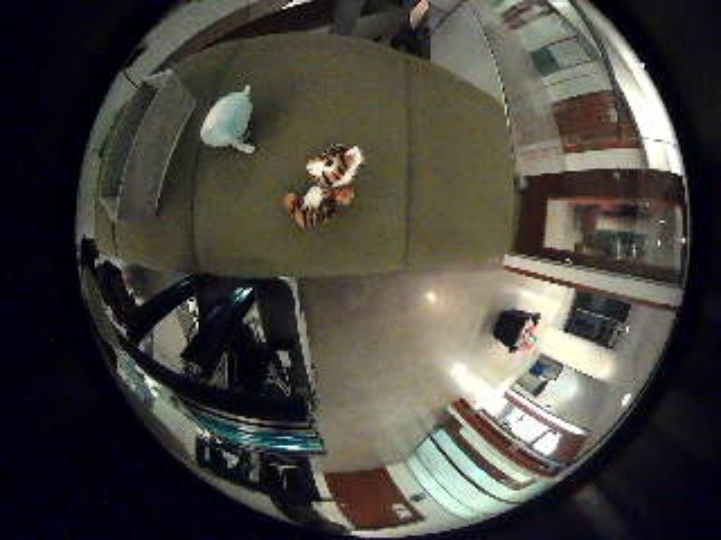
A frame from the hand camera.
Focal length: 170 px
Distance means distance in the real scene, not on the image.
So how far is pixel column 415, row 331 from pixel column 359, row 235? 1.001 m
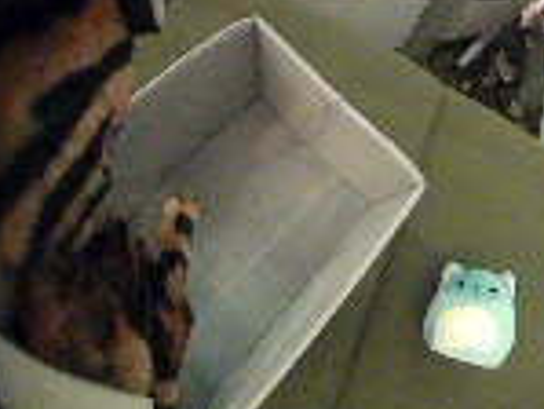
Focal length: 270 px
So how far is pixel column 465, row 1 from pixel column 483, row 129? 4.457 m
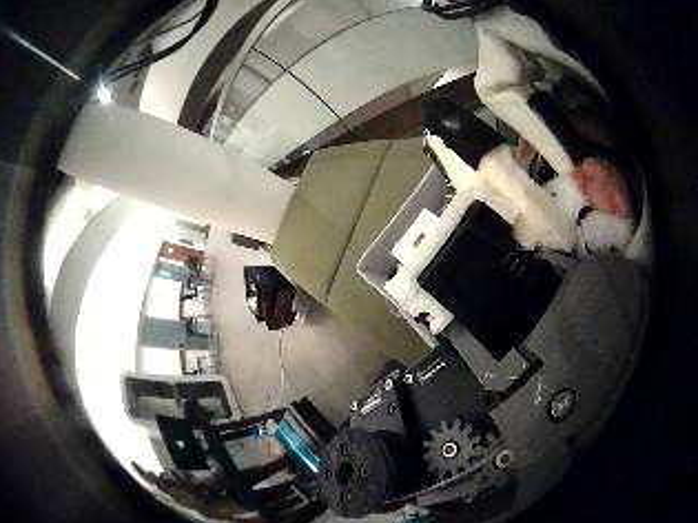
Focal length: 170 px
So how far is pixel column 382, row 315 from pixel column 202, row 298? 6.221 m
